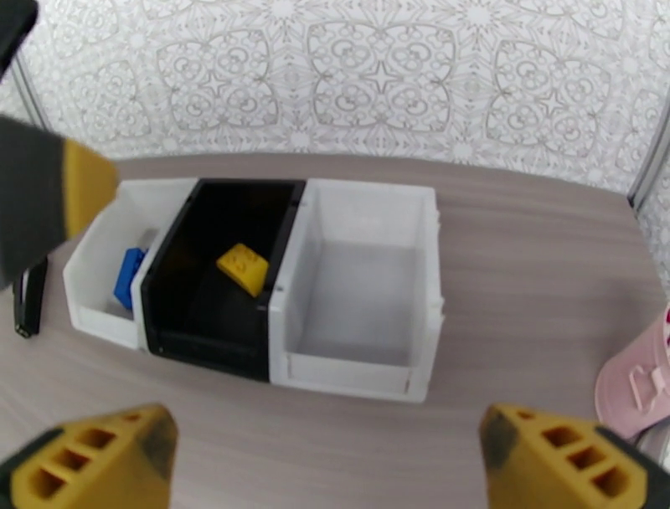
the point at (422, 76) z distance from camera = 15.7in.
the point at (295, 429) distance from lens = 10.2in.
which farther the point at (250, 318) vs the point at (269, 499) = The point at (250, 318).
the point at (461, 466) distance from viewpoint = 8.9in.
farther from viewpoint the point at (102, 453) vs the point at (599, 96) = The point at (599, 96).
spatial distance the point at (295, 429) to the point at (422, 76) = 16.8in.
